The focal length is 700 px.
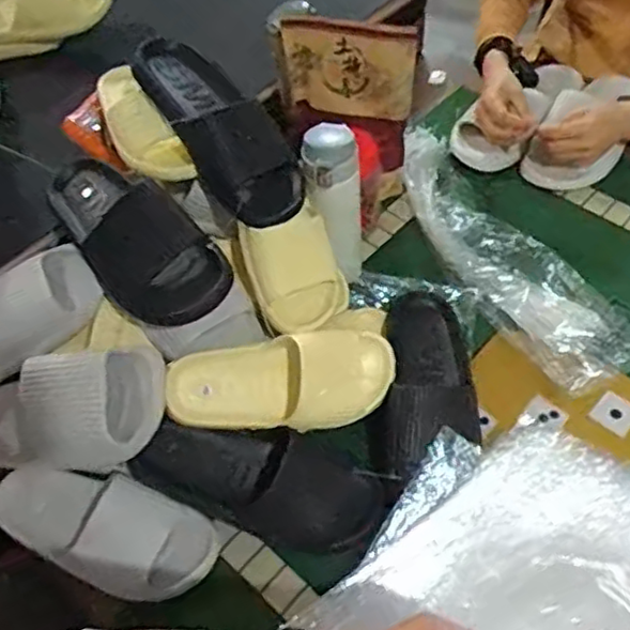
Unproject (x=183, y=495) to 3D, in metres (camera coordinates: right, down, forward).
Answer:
(-0.133, 0.183, 0.707)

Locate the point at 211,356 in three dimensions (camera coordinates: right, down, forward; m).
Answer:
(-0.105, 0.042, 0.710)

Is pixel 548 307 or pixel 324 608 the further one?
pixel 548 307

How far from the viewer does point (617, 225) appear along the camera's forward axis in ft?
3.041

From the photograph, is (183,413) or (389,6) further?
(389,6)

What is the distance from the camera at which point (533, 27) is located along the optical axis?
1.192 metres

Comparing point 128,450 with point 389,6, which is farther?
point 389,6

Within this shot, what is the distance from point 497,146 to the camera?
37.88 inches

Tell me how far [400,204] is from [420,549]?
49.5 cm

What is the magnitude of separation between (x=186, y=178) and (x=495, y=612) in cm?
54.5

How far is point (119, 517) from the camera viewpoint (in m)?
0.696

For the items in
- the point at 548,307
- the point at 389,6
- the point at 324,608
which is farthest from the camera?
the point at 389,6

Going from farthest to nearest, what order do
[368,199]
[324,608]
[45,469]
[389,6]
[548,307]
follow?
1. [389,6]
2. [368,199]
3. [548,307]
4. [45,469]
5. [324,608]

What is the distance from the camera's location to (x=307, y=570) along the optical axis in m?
0.705

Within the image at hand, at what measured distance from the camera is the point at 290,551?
0.710 metres

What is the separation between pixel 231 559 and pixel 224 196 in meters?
0.384

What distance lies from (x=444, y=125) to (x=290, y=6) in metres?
0.281

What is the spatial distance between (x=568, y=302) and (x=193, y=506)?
1.590 feet

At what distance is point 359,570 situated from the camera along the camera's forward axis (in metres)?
0.668

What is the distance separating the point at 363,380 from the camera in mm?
730

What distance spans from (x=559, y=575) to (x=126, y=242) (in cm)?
51.5

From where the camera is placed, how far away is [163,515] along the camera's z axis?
701mm

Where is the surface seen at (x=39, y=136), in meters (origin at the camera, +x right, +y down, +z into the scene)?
(-0.375, -0.242, 0.958)
